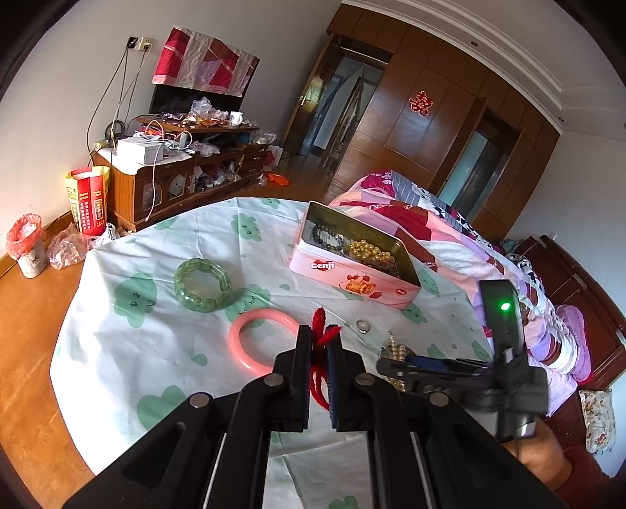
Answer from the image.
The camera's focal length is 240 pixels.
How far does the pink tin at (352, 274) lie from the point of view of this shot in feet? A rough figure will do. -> ~1 ft
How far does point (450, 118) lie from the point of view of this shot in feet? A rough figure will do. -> ~8 ft
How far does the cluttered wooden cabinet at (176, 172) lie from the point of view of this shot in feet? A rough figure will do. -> ~3 ft
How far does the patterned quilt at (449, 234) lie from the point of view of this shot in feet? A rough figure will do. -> ~3 ft
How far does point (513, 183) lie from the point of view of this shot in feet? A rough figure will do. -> ~8 ft
